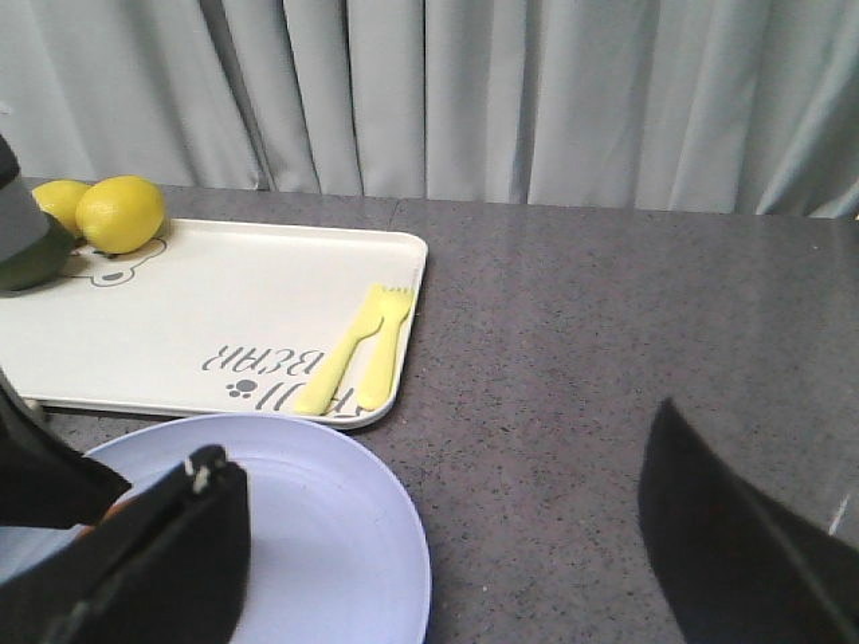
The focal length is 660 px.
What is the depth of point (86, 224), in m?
0.570
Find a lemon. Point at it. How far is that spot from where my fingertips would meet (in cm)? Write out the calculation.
Where the fingertips would meet: at (442, 487), depth: about 11.7 cm
Lemon: at (121, 211), depth: about 57.3 cm
Forward = object depth - fingertip depth = 57.3 - 11.7 = 45.6 cm
Right of the fingertips: about -26.5 cm
Down from the fingertips: about -11.4 cm
Distance = sqrt(forward^2 + right^2 + down^2) = sqrt(45.6^2 + (-26.5)^2 + (-11.4)^2) = 54.0 cm
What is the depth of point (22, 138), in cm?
75.2
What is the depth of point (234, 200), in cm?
71.8
